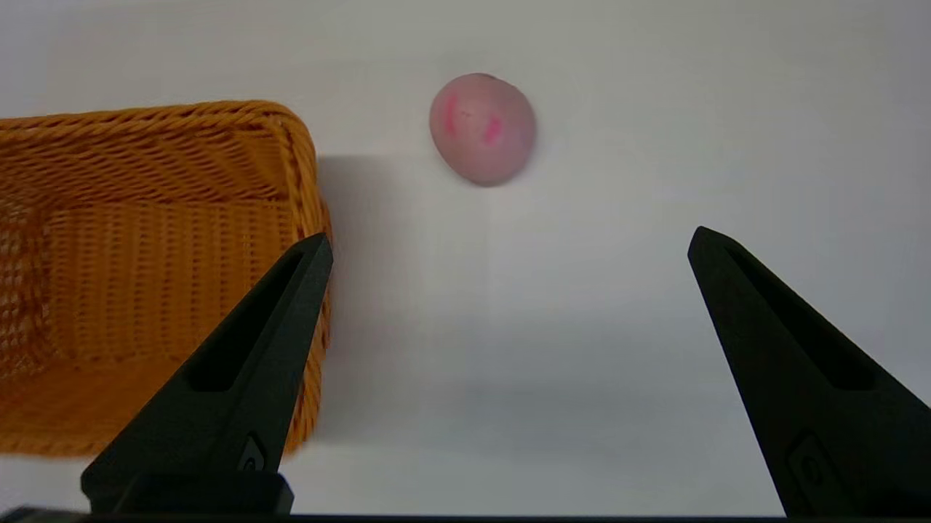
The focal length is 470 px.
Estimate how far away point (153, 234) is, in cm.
34.8
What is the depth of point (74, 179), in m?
0.32
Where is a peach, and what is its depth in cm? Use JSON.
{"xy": [483, 128], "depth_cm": 28.6}
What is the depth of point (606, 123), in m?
0.32
